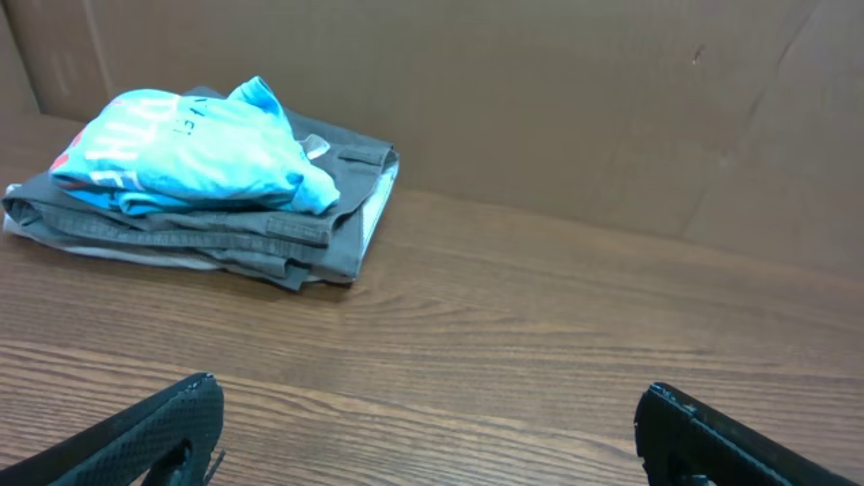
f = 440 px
### Do we move right or left to line up with the cloth located at <176, 154>?
Left.

### From the tips of the fingers, how far forward along the approach axis is the cloth located at <176, 154>?
About 25.3cm.

